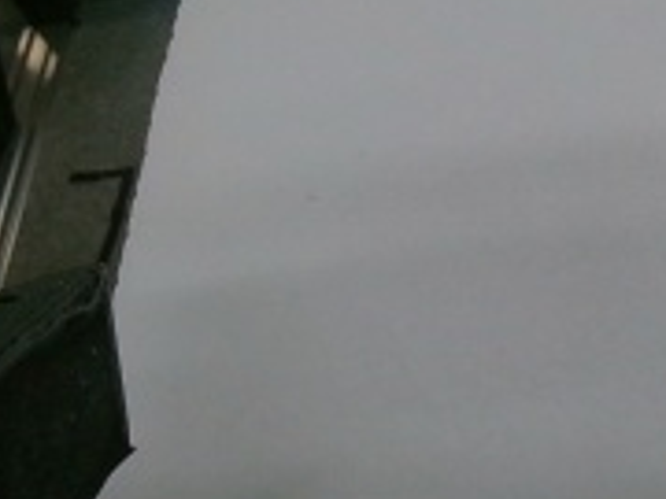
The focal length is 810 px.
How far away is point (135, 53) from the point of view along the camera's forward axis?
3.896ft

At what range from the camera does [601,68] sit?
0.529 feet

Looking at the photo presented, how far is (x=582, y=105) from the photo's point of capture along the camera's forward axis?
0.517ft

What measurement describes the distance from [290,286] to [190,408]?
2.9 centimetres

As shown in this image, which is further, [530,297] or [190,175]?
[190,175]

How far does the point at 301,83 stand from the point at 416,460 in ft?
0.305

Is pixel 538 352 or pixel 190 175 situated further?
pixel 190 175

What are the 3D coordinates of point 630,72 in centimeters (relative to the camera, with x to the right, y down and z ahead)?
(6.1, -3.6, 15.9)

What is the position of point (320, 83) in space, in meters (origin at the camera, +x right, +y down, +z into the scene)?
(-0.002, -0.037, 0.183)

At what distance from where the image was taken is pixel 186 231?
0.170m

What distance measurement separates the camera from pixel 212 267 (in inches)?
6.39

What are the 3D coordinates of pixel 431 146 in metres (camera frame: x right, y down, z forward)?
(0.020, -0.021, 0.163)

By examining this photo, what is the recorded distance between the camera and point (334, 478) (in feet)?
0.428

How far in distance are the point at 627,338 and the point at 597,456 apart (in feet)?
0.069

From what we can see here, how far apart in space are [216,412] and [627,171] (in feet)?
0.285

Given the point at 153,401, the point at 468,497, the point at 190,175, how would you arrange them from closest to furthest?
the point at 468,497
the point at 153,401
the point at 190,175

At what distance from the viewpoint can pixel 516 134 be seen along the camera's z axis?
0.159 m

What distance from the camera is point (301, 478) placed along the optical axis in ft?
0.434

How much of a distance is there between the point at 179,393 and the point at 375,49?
88 millimetres

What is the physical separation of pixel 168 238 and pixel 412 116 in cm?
5.6

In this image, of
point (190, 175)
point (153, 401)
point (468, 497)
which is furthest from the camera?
point (190, 175)

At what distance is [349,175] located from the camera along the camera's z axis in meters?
0.165

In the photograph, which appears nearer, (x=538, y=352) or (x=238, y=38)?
(x=538, y=352)
